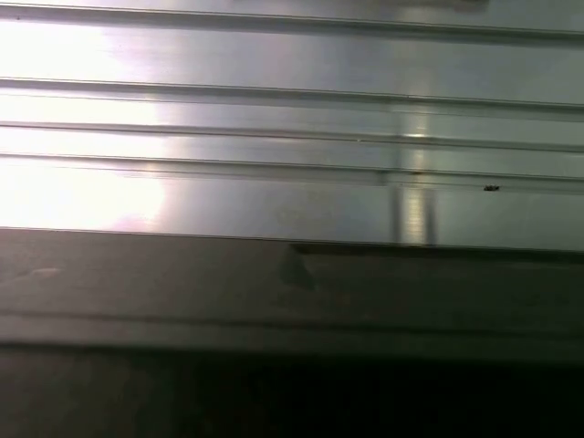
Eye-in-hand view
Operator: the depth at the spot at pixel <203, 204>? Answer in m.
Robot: About 0.205m.
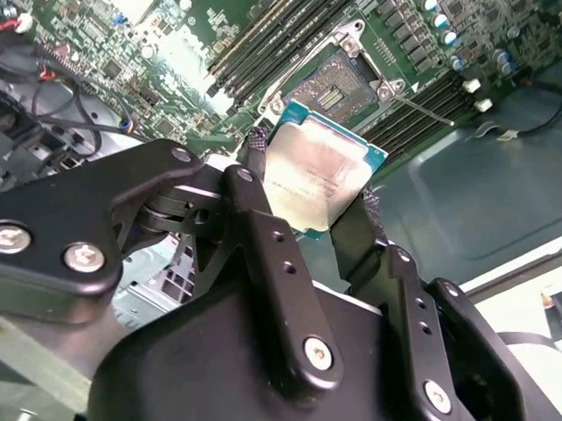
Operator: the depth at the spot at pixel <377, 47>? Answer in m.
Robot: About 0.260m.
